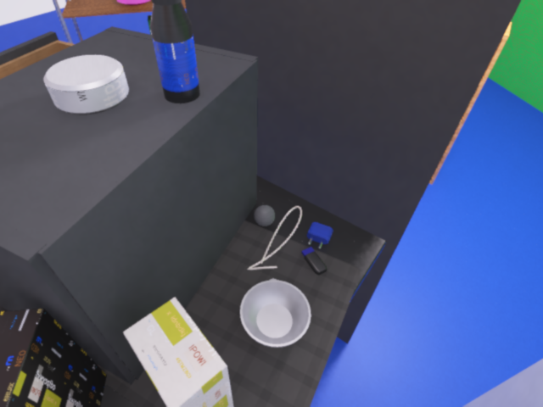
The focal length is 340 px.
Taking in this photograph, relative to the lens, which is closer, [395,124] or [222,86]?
[222,86]

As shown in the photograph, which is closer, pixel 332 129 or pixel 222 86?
pixel 222 86

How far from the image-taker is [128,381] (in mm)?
443

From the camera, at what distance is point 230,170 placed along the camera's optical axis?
52.2 centimetres

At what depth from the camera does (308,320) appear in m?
0.494

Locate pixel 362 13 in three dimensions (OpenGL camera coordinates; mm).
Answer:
(167, 349, -640)

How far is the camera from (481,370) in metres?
1.367

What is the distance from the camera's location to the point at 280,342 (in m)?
0.493

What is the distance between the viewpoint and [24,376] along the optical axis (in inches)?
11.18

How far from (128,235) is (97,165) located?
2.91 inches

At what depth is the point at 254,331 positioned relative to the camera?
0.500 metres

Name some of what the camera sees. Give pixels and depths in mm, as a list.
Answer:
- ball (264,215): 629 mm
- can (86,84): 354 mm
- bowl (275,314): 530 mm
- plug (319,233): 625 mm

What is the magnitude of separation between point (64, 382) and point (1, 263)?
5.88 inches

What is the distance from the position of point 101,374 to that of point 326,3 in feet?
2.394

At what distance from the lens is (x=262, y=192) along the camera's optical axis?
72.3 cm

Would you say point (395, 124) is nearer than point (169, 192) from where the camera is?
No

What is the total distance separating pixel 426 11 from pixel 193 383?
2.110 feet

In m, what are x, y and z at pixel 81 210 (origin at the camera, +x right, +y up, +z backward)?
(-0.158, -0.006, -0.278)
